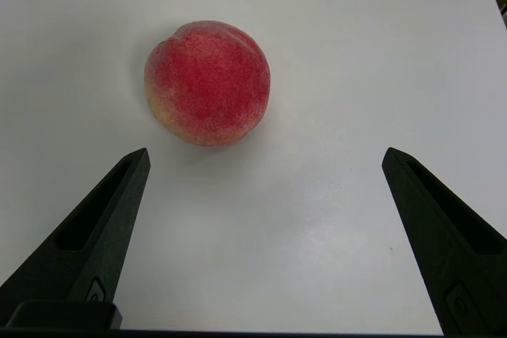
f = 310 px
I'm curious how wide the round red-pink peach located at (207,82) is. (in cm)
7.0 centimetres.
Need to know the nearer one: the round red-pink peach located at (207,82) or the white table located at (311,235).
The round red-pink peach.
